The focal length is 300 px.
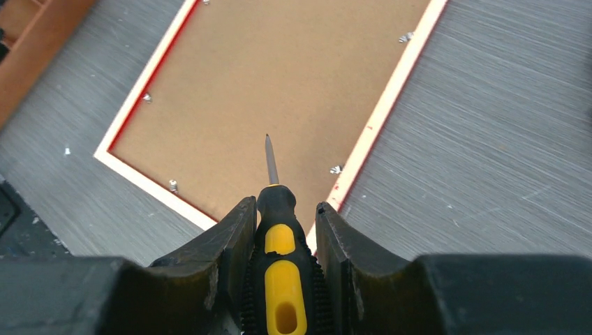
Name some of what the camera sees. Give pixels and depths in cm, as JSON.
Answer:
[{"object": "yellow-and-black rubber-handled screwdriver", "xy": [283, 279], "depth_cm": 10.4}]

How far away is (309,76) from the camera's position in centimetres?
37.0

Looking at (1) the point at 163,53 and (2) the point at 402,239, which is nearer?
(2) the point at 402,239

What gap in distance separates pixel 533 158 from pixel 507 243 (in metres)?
0.09

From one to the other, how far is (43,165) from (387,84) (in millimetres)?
519

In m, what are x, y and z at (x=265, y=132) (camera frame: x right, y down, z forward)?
(-0.033, -0.047, 0.369)

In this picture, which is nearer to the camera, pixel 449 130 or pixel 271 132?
pixel 449 130

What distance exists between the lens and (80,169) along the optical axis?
1.460 feet

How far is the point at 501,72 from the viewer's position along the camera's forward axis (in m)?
0.32

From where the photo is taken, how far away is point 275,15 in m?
0.40

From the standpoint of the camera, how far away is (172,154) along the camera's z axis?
1.303 feet

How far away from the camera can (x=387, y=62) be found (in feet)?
1.15

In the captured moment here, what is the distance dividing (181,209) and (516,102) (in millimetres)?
394

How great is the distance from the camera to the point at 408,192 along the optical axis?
32.2cm

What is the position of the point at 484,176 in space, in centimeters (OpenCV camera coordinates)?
(19.6, 0.6, 30.6)

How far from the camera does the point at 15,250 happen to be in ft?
1.45

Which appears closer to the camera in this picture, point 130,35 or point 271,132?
point 271,132

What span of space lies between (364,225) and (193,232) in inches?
8.18
